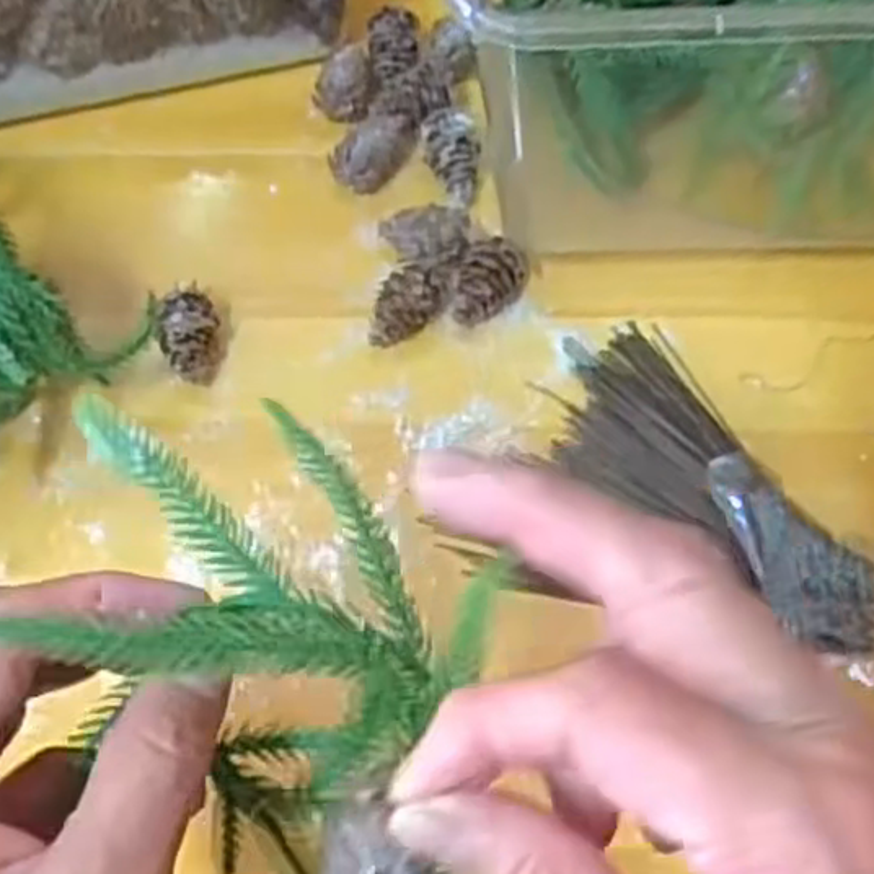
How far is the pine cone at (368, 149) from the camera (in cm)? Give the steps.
Edge pixels: (402, 113), (343, 187)
Real span ≈ 3.8 cm
Span in the image = √((402 - 343)² + (187 - 113)²) = 95 px
Focal length ≈ 1100 px
Depth = focal length · real span / span in the image = 1100 · 3.8 / 95 = 44.0 cm
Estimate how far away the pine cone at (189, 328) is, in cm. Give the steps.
Edge pixels: (191, 285), (192, 383)
Real span ≈ 3.7 cm
Span in the image = √((192 - 191)² + (383 - 285)²) = 98 px
Depth = focal length · real span / span in the image = 1100 · 3.7 / 98 = 41.5 cm
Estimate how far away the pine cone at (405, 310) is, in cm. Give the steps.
Edge pixels: (405, 264), (405, 340)
Real span ≈ 2.8 cm
Span in the image = 340 - 264 = 76 px
Depth = focal length · real span / span in the image = 1100 · 2.8 / 76 = 40.5 cm
